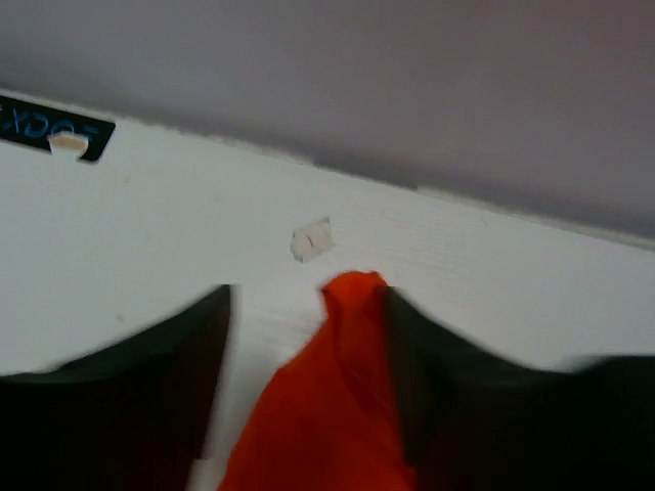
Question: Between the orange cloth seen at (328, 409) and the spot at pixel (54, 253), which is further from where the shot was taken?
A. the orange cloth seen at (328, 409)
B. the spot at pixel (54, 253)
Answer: B.

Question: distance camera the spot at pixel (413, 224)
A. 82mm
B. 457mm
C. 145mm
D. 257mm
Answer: D.

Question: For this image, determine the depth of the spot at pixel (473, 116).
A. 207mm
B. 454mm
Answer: A.

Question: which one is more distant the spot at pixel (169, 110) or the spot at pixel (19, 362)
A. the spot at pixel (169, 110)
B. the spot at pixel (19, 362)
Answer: A.

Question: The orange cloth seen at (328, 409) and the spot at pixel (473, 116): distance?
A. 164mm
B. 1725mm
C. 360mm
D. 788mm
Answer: A.

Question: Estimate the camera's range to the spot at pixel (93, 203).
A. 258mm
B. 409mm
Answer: A.

